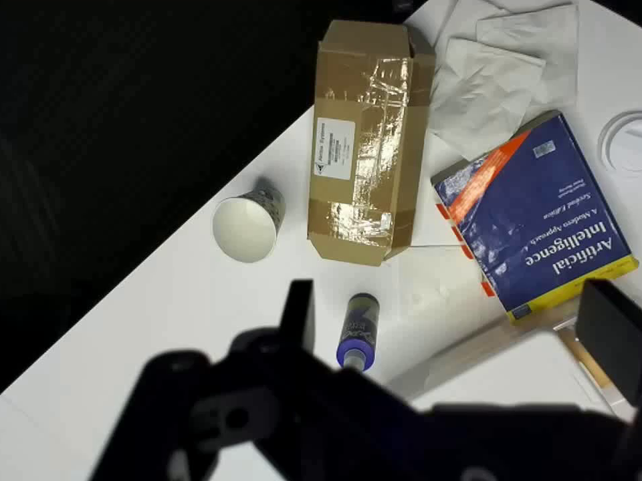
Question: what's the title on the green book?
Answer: the book is blue, not green; it's titled artificial intelligence

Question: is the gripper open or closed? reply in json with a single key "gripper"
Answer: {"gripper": "open"}

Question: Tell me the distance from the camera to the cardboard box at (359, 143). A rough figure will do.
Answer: That's 63 centimetres.

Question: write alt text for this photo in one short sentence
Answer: a robot gripper over a white table with a taped cardboard box, a paper cup, a bottle, napkins and a textbook.

